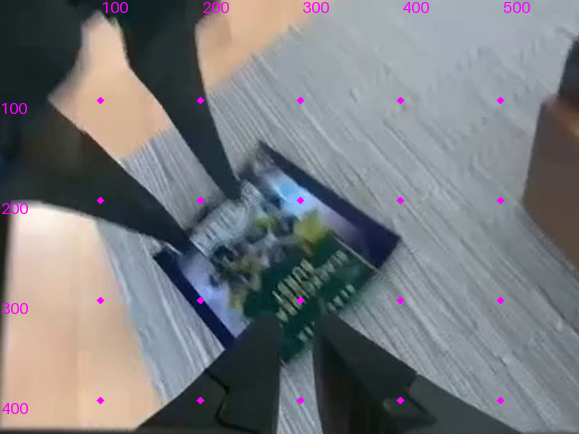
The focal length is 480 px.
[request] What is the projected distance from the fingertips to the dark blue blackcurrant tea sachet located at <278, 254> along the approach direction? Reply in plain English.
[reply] Moving straight along its axis, the tool tip reaches the level of the dark blue blackcurrant tea sachet located at <278, 254> after 6.8 centimetres.
